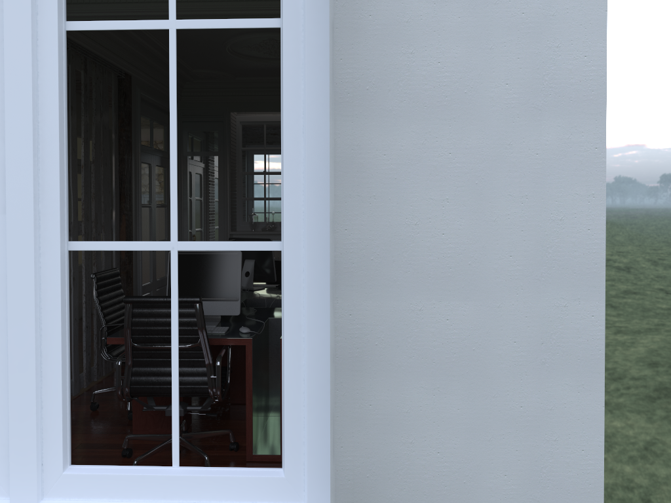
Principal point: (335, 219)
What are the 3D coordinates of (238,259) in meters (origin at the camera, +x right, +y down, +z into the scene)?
(-0.63, 0.27, 3.79)

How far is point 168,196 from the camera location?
22.6ft

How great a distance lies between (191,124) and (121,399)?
441 cm

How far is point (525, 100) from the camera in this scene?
1.50 m

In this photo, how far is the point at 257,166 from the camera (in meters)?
7.40

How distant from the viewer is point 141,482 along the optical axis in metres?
1.43

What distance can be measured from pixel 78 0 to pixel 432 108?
324 cm

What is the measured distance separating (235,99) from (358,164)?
227 inches

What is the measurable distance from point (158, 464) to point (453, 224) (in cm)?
270

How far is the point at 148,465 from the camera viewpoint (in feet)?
11.1

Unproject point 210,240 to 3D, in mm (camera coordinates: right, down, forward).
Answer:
(-1857, 312, 8633)

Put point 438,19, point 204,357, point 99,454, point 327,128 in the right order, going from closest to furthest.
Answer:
point 327,128, point 438,19, point 204,357, point 99,454

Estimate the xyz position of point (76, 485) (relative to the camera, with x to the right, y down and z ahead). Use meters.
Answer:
(-0.64, 0.66, 1.44)

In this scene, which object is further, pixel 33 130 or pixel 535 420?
pixel 535 420

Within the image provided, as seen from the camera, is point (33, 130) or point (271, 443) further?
point (271, 443)

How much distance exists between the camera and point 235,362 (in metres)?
4.42

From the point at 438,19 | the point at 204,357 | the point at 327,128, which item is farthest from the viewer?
the point at 204,357

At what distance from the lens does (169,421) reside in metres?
3.82

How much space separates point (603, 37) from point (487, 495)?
123 cm

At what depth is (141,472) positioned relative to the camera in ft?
4.72

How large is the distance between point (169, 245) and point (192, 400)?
3427mm

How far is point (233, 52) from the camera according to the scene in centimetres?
556
